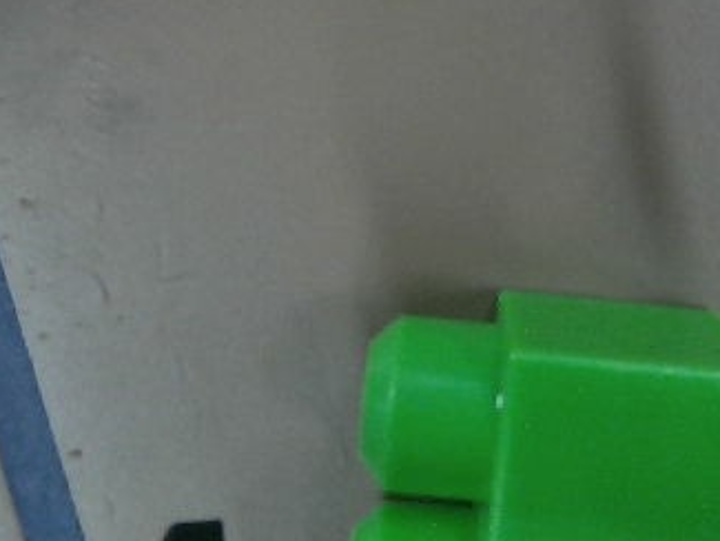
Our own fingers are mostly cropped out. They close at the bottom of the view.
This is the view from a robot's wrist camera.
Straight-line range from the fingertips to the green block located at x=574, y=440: 2.5 cm.
